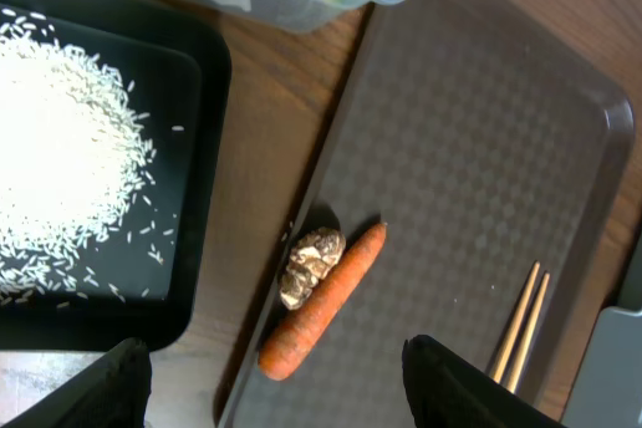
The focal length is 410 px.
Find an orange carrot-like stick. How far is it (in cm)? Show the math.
Position in the image: (290, 344)
Opposite edges: (265, 374), (385, 225)
Apparent size = √((385 - 265)² + (374 - 225)²) = 191 px
Physical size ≈ 13.4 cm
Distance = focal length · physical size / apparent size = 410 · 13.4 / 191 = 28.8 cm
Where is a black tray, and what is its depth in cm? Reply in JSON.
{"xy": [166, 50], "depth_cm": 24.5}
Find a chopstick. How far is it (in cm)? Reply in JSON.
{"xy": [508, 345], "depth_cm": 37.0}
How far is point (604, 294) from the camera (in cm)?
41.2
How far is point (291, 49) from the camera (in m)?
0.274
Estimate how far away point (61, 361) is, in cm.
25.0
